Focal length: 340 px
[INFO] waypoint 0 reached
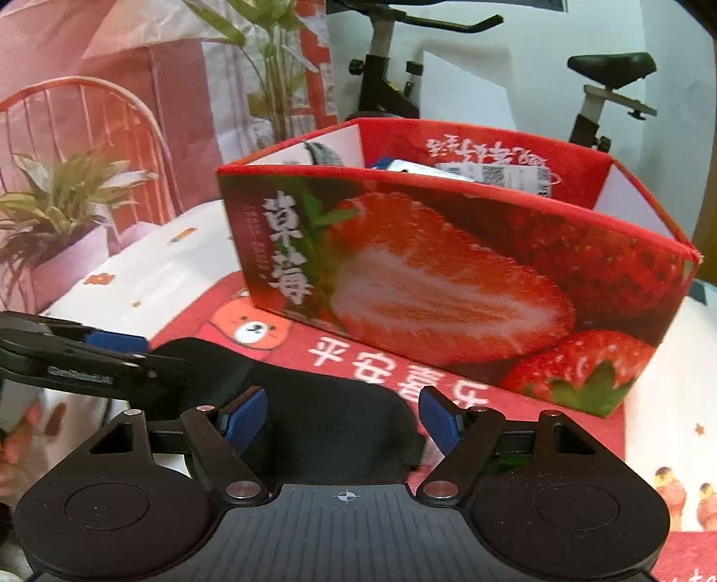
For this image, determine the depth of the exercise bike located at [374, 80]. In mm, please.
The camera sees the exercise bike located at [374, 80] at a depth of 771 millimetres.
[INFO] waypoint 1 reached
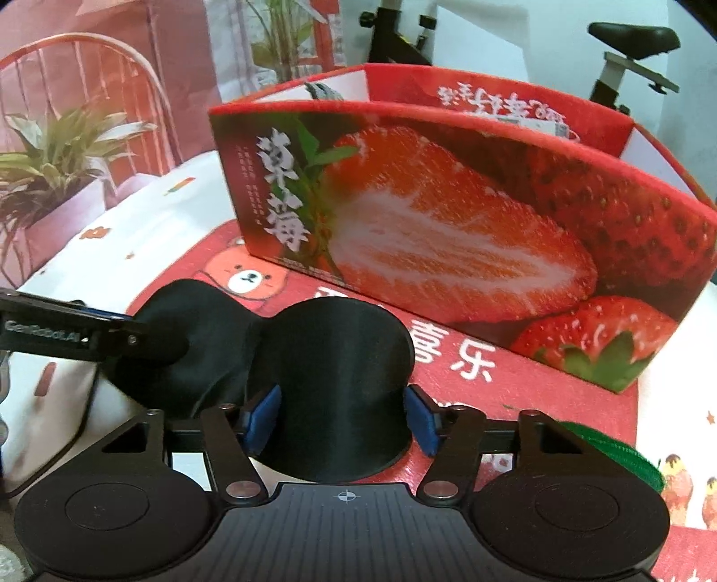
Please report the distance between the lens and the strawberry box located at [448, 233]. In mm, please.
The strawberry box located at [448, 233] has a depth from the camera of 156 millimetres.
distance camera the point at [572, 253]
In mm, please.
The point at [572, 253] sits 123 millimetres from the camera.
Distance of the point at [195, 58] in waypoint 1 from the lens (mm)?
The point at [195, 58] in waypoint 1 is at a depth of 395 millimetres.
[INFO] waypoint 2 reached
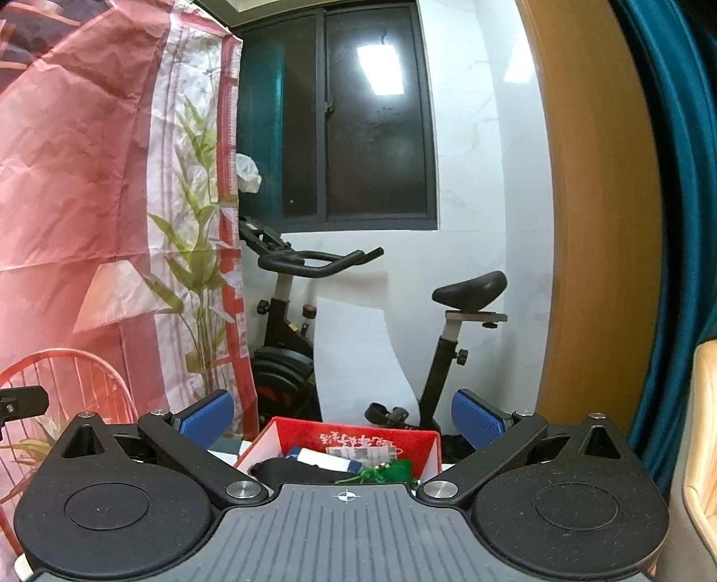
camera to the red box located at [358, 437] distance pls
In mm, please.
The distance between the lens and the red box located at [358, 437] is 570 millimetres.
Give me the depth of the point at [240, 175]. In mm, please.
The depth at the point at [240, 175] is 1383 millimetres.
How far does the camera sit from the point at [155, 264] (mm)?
Seen from the camera, the point at [155, 264] lies at a depth of 665 millimetres.
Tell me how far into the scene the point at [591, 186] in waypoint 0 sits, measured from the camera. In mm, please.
Measured from the camera, the point at [591, 186] in waypoint 0 is 259 millimetres away.
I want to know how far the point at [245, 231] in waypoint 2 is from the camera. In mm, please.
Relative to the camera, the point at [245, 231] in waypoint 2 sits at a depth of 1034 millimetres.
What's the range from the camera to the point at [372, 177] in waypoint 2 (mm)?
In camera coordinates, the point at [372, 177] in waypoint 2 has a depth of 1409 millimetres.
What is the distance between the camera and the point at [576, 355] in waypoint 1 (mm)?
Looking through the camera, the point at [576, 355] in waypoint 1 is about 156 millimetres away.
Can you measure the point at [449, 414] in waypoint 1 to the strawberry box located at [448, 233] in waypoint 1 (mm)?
Between the point at [449, 414] in waypoint 1 and the strawberry box located at [448, 233] in waypoint 1, the distance is 91 millimetres.
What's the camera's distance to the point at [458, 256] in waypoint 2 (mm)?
In camera coordinates, the point at [458, 256] in waypoint 2 has a depth of 1247 millimetres.
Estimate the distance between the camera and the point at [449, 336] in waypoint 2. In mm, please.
In camera coordinates, the point at [449, 336] in waypoint 2 has a depth of 1031 millimetres.
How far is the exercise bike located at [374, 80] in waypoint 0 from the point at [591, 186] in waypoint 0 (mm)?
The exercise bike located at [374, 80] in waypoint 0 and the point at [591, 186] in waypoint 0 sit about 749 millimetres from each other.
